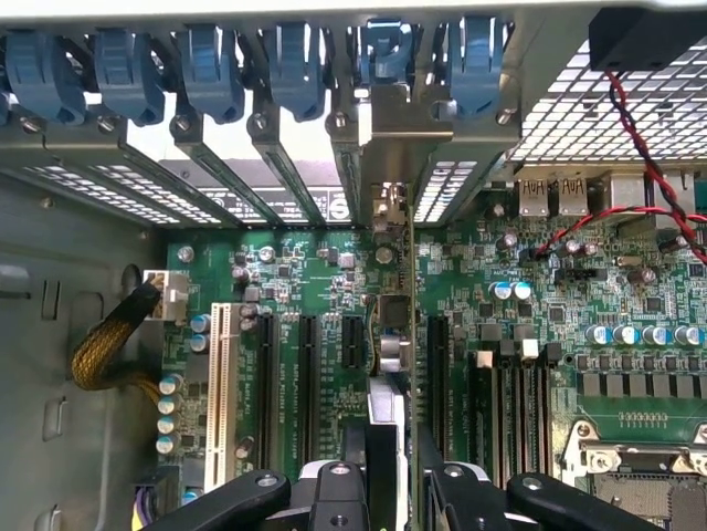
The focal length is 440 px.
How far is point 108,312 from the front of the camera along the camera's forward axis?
0.187m

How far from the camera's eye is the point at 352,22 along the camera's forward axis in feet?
0.305

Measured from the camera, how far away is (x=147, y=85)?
0.103 metres

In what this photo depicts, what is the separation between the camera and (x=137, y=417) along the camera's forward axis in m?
0.206

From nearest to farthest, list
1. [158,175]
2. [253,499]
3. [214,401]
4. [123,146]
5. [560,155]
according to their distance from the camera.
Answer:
[253,499] → [123,146] → [158,175] → [560,155] → [214,401]

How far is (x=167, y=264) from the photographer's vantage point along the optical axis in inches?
8.77

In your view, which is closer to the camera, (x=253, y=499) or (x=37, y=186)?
(x=253, y=499)

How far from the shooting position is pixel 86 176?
136mm

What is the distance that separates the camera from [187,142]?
0.373ft

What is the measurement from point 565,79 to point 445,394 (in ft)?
0.465

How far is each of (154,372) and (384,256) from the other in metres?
0.128

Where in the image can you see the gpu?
(410, 288)

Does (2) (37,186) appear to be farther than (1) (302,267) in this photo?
No

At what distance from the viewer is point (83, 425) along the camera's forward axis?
171mm

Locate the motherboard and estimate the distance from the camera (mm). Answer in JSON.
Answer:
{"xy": [651, 299], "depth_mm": 207}

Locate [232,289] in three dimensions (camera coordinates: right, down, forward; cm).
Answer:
(-6.0, 0.9, 21.9)

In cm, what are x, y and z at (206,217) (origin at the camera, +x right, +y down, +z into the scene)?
(-6.7, -2.5, 20.0)

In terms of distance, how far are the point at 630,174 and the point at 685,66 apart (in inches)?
3.27

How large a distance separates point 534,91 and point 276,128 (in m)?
0.069
